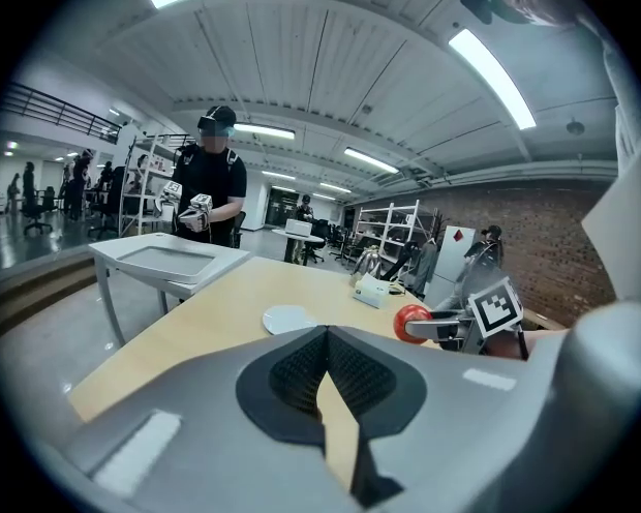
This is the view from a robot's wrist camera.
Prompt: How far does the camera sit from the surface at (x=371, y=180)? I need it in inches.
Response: 167

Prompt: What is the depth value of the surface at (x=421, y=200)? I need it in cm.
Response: 338

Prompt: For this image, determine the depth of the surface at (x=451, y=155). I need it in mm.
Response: 2021

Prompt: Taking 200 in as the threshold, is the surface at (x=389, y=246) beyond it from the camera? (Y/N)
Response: N

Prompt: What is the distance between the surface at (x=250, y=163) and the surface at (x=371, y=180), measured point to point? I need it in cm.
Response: 422

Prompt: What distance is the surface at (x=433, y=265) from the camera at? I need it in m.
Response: 2.41

